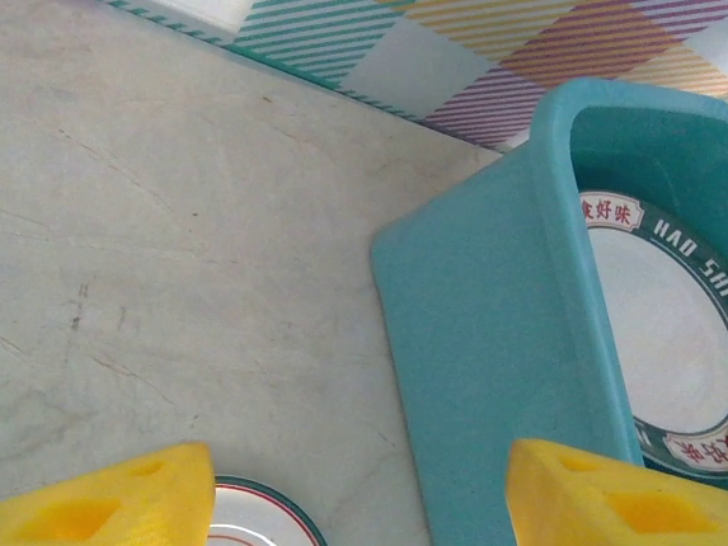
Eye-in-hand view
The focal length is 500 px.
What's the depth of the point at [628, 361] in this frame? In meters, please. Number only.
0.316
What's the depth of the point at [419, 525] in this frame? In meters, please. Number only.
0.353
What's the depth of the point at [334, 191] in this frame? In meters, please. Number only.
0.370
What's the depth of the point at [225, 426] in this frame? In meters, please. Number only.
0.296
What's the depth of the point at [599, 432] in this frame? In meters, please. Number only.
0.210
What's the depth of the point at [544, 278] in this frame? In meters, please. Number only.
0.228
